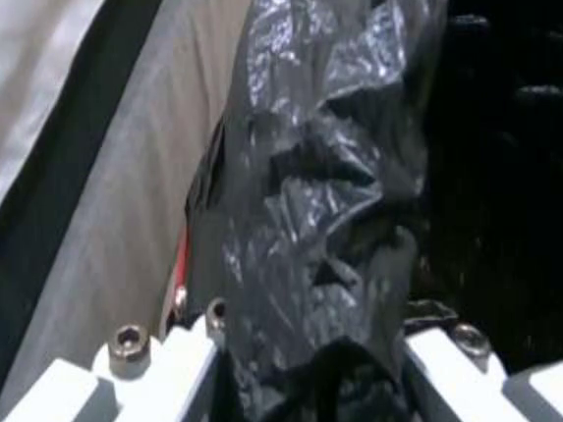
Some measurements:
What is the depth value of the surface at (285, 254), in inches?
About 3.0 inches.
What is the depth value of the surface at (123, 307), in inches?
About 14.7 inches.
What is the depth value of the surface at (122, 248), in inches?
About 14.3 inches.
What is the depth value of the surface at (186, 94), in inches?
About 17.0 inches.
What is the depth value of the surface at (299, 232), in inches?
About 3.0 inches.
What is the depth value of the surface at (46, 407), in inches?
About 2.9 inches.
